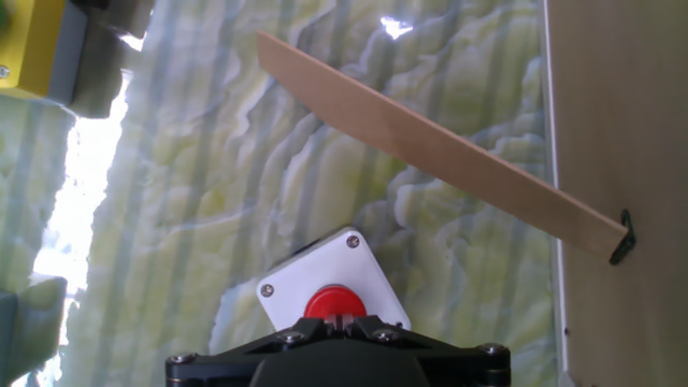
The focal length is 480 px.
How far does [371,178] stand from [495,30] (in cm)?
14.4

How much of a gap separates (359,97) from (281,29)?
4.48 inches

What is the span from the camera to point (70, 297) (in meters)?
0.343

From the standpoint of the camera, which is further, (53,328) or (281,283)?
(53,328)

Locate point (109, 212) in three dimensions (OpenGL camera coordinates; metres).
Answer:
(-0.169, -0.016, -0.345)

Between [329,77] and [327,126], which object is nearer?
[329,77]

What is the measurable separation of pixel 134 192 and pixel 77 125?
0.203ft

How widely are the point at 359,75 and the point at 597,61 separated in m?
0.164

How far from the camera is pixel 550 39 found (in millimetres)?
343

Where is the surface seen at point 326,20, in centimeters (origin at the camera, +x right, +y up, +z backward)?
(-1.5, 12.3, -35.6)

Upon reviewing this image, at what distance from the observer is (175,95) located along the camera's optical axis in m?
0.349

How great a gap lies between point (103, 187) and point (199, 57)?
0.376ft

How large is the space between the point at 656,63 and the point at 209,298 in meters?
0.299

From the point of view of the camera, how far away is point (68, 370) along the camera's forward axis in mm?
343

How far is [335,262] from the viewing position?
287 millimetres

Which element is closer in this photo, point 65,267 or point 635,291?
point 635,291

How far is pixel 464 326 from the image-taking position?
0.359 metres

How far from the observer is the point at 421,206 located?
358mm

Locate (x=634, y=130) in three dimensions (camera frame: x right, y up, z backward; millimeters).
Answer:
(116, 24, -198)

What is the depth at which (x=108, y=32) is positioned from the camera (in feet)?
1.138

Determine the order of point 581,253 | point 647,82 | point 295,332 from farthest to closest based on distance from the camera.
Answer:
point 581,253
point 647,82
point 295,332

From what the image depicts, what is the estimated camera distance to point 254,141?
1.153 ft

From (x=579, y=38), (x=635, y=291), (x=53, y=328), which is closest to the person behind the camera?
(x=635, y=291)
